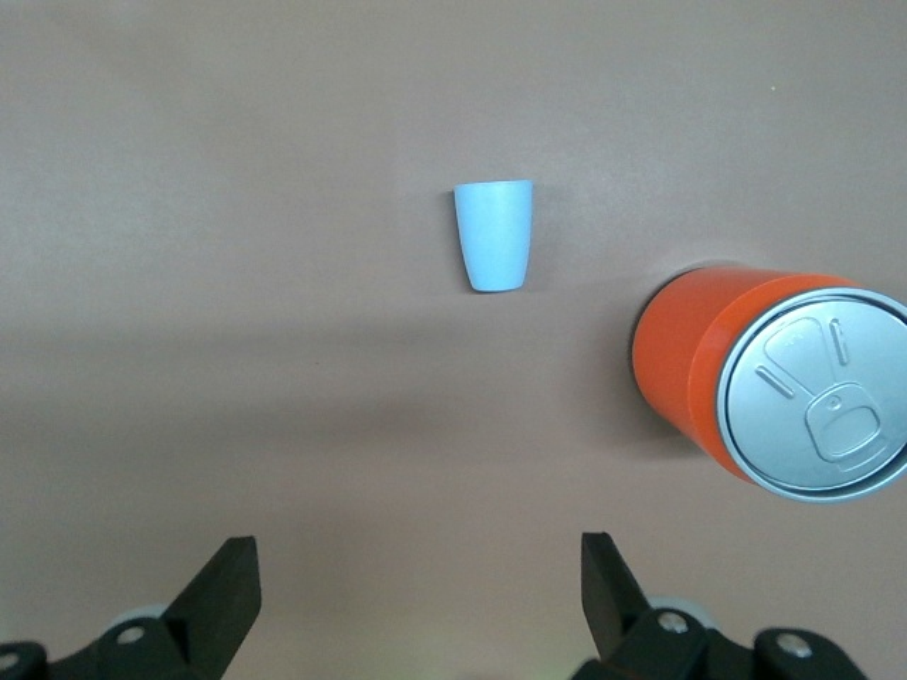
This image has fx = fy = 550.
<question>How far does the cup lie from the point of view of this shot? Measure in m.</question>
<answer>About 0.529 m.</answer>
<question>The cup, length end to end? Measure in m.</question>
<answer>About 0.110 m.</answer>
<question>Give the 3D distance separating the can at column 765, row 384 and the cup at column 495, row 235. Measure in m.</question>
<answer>About 0.266 m.</answer>
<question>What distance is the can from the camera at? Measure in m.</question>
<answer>About 0.405 m.</answer>
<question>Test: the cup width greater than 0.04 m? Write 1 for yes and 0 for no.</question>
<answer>1</answer>
